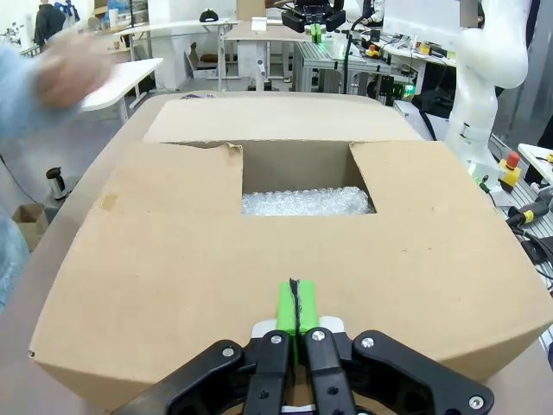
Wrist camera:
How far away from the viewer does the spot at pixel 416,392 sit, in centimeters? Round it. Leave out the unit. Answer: 8
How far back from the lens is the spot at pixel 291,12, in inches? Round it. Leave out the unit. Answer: 20
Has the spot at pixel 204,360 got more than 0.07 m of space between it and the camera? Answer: yes
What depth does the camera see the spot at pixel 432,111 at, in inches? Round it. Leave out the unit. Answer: 76
